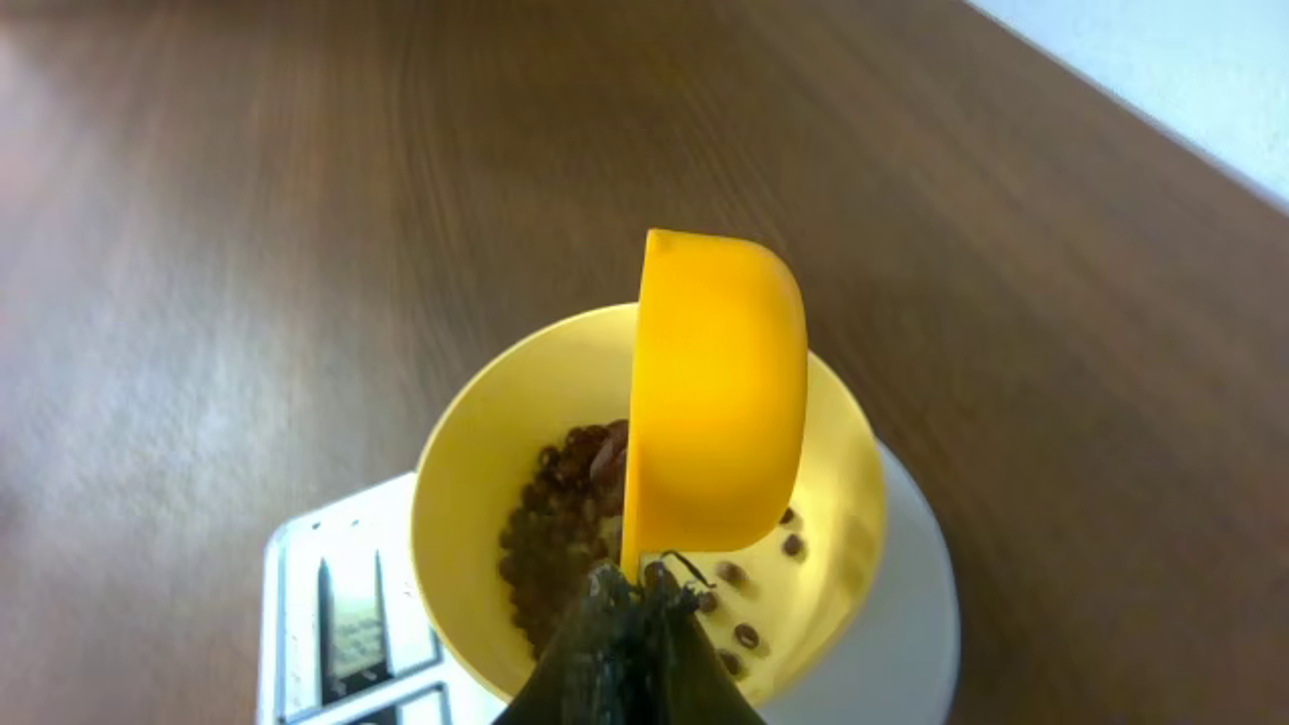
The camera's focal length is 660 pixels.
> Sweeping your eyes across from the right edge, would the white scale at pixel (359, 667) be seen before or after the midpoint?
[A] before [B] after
[B] after
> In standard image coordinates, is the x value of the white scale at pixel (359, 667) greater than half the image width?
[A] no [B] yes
[A] no
